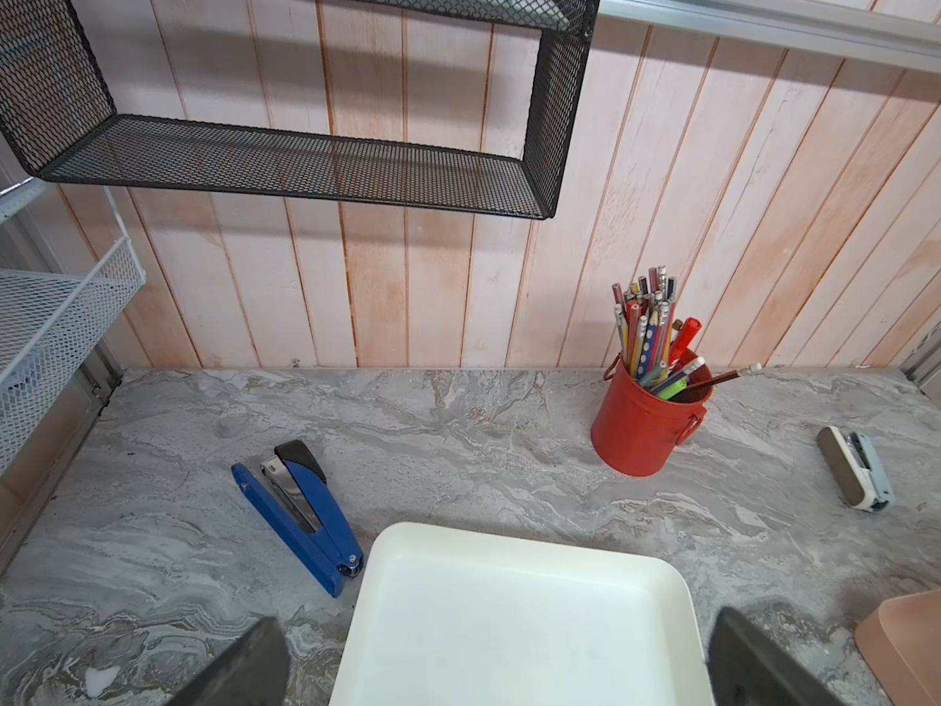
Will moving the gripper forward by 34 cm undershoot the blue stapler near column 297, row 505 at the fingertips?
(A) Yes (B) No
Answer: B
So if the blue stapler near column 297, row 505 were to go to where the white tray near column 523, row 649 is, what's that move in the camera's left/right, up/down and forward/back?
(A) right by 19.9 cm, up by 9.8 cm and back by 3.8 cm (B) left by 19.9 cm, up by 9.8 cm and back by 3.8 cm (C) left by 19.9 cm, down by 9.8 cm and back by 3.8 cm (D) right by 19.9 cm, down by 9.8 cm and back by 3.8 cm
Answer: D
